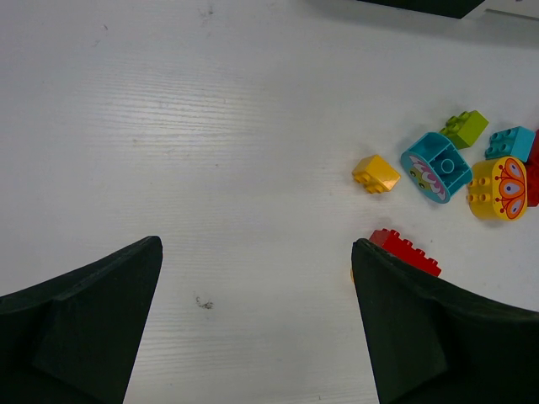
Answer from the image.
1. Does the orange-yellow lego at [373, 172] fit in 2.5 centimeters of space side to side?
No.
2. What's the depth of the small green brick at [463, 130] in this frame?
Roughly 30.9 centimeters.
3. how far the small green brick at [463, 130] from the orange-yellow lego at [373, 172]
Roughly 10.1 centimeters.
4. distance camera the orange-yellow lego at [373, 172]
Roughly 29.5 centimeters.
